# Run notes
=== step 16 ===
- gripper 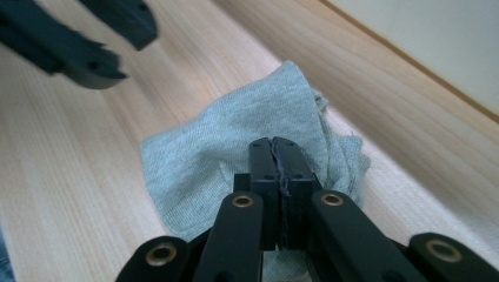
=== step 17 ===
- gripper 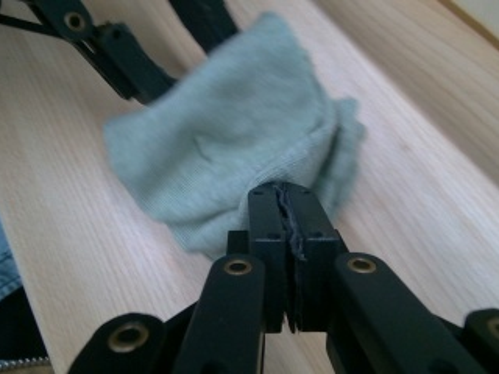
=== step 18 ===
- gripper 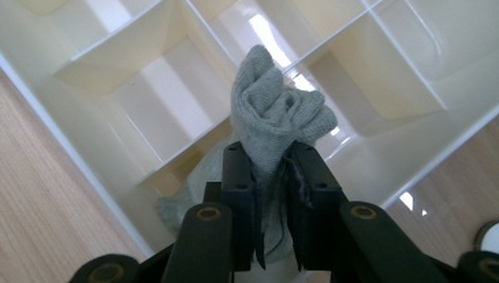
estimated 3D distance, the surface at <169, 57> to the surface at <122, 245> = 11cm.
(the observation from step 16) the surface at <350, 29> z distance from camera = 14cm.
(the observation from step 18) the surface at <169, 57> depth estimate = 17cm.
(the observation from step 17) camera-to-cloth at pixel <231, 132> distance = 11cm.
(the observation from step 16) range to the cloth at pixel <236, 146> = 9cm.
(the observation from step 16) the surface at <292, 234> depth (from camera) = 7cm.
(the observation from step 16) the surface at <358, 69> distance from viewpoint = 13cm.
